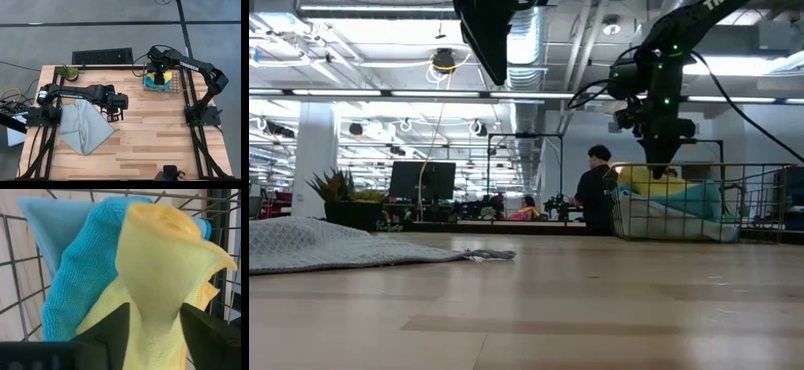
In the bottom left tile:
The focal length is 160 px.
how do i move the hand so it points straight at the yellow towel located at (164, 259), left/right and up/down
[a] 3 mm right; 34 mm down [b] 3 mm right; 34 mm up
b
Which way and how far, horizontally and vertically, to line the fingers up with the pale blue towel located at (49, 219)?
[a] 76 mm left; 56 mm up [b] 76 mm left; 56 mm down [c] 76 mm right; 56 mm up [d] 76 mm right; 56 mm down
a
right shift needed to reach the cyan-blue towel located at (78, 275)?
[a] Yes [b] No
b
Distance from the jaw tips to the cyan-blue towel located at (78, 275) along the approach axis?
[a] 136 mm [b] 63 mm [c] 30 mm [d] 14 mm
c
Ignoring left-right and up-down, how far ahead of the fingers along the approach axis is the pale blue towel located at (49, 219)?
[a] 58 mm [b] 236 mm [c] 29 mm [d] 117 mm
c
